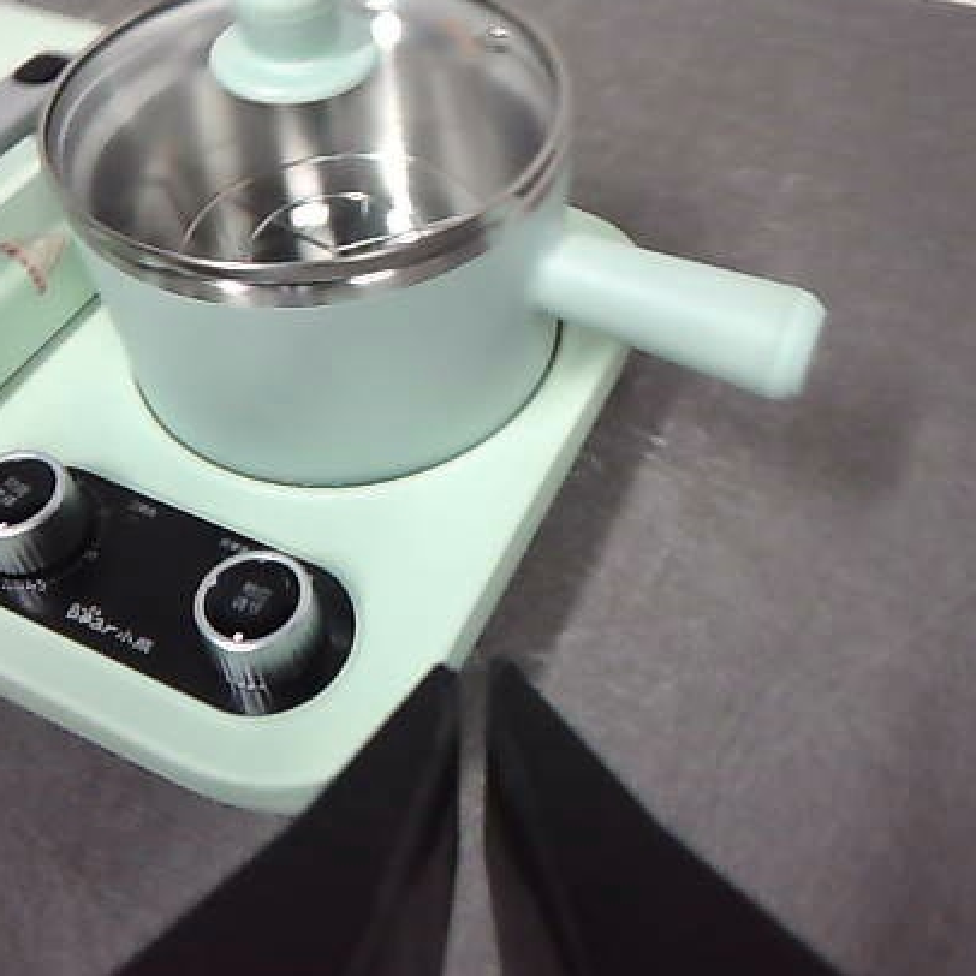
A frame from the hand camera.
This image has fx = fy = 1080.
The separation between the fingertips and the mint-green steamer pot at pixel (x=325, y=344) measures 0.186 meters.
